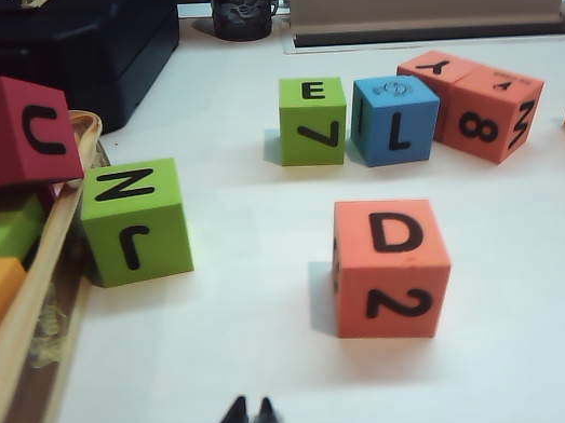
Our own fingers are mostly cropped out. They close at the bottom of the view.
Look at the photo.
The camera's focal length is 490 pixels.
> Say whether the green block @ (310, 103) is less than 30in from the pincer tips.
Yes.
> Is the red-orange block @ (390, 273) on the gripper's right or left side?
Right!
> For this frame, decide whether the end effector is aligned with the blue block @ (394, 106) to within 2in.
No.
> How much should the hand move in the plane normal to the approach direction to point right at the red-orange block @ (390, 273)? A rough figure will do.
Go 5cm to the right and 5cm down.
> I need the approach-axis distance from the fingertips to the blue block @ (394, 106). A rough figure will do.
Estimated 28cm.
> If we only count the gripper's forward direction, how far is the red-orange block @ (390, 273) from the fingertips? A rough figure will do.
Around 12cm to go.
